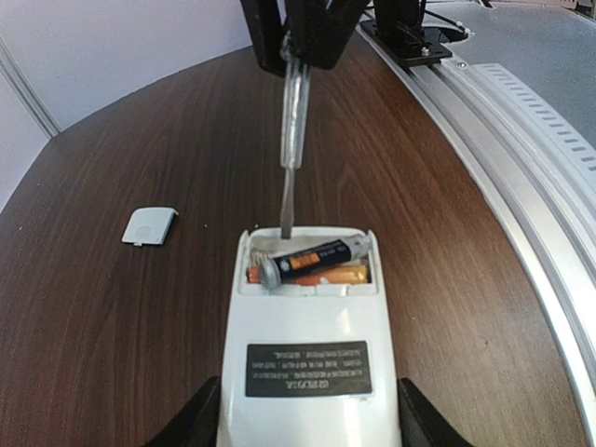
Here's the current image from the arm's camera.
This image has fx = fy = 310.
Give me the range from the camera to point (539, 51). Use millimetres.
292 mm
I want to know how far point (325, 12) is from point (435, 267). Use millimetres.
138 mm
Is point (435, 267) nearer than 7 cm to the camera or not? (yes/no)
no
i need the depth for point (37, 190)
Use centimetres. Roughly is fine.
39 cm
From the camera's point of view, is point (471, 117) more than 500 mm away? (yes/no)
no
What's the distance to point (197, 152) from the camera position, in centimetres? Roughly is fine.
29 cm
